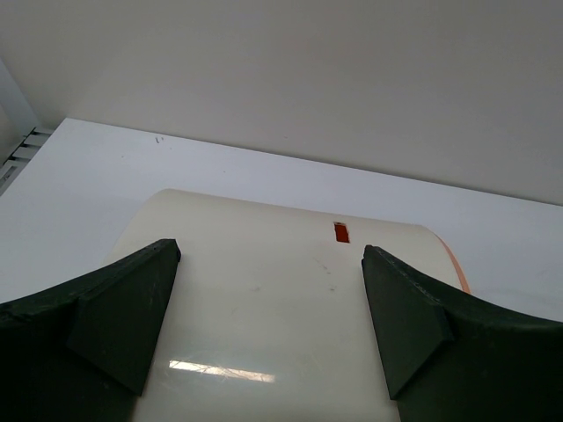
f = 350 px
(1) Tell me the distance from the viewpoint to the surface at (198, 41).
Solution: It's about 17.1 inches away.
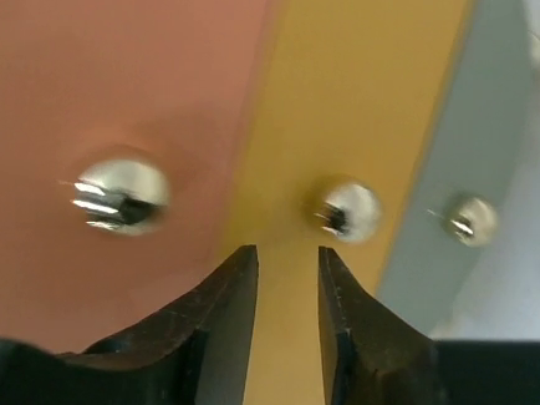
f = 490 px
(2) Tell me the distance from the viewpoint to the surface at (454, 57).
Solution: It's about 6.7 inches away.
